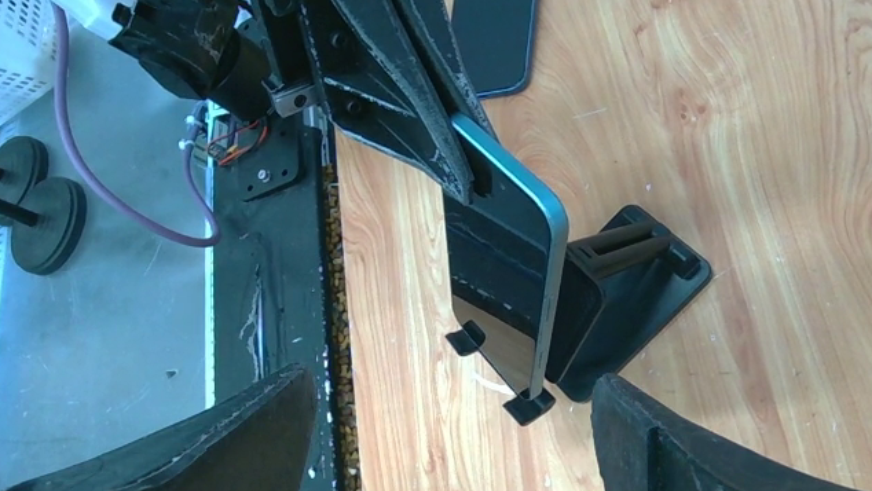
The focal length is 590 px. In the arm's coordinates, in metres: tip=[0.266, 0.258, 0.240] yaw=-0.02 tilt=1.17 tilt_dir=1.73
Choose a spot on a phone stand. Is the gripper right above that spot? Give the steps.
Phone stand: pixel (627, 255)
Where the gripper would land: (615, 432)
Offset right in the image ≈ 0.023 m
Offset up in the image ≈ 0.087 m
Image right, in the arm's axes = (cos(yaw), sin(yaw)) = (cos(-0.02), sin(-0.02)) = (1.000, -0.020)
Image up, in the arm's axes = (-sin(yaw), cos(yaw)) = (0.020, 1.000)
Move = offset right × image right + offset up × image up = 0.023 × (1.000, -0.020) + 0.087 × (0.020, 1.000) = (0.025, 0.087) m
New position = tip + move = (0.266, 0.258) + (0.025, 0.087) = (0.291, 0.345) m
Distance to move = √(0.025² + 0.087²) = 0.091 m
Lined up (within 0.02 m)? 0.091 ≥ 0.02, so no
